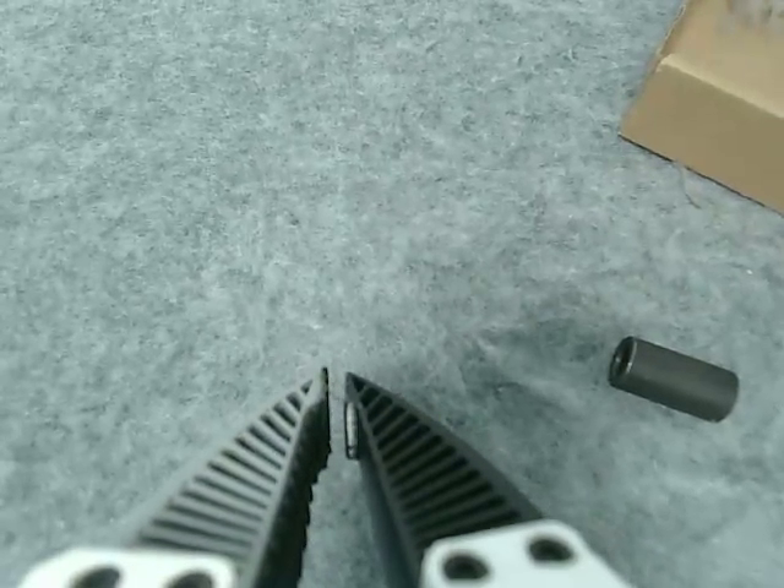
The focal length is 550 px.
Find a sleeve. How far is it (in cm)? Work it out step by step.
Pixel: (674, 377)
Endpoints: (665, 405), (682, 354)
Apparent size = √((682 − 665)² + (405 − 354)²) = 54 px
Real size ≈ 1.7 cm
Distance = focal length × real size / apparent size = 550 × 1.7 / 54 = 17.3 cm
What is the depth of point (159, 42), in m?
0.21
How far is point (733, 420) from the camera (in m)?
0.18
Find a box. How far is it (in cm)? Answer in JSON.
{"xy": [723, 110], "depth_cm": 19.0}
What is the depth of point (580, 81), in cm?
22.4
